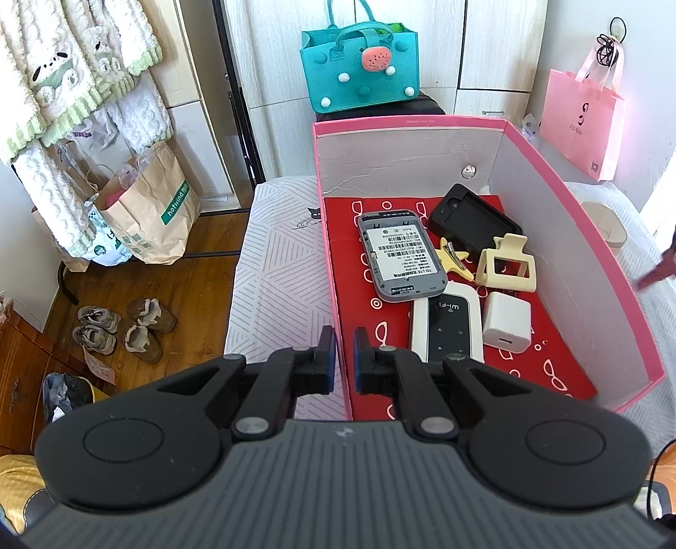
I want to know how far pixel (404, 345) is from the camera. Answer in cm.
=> ~23.1 cm
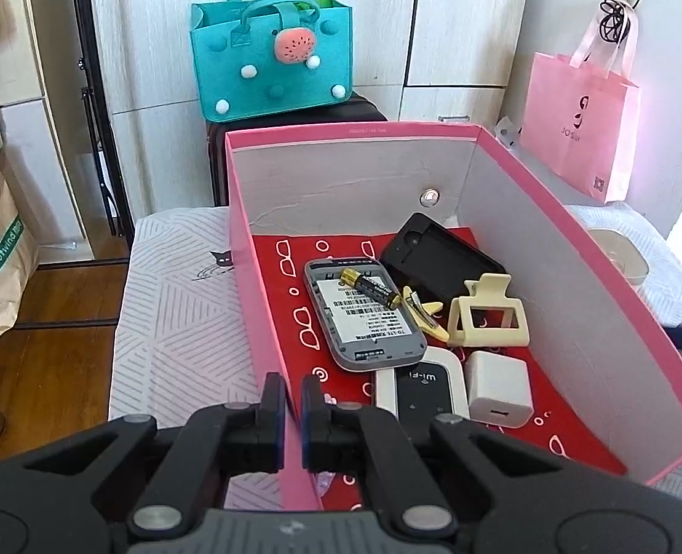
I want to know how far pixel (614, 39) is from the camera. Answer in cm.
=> ~76.7 cm
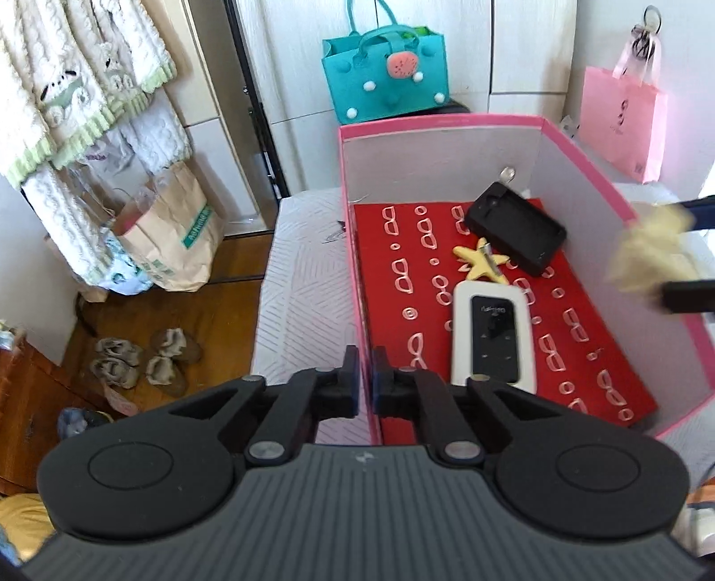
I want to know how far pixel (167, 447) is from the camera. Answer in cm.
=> ~5.4 cm
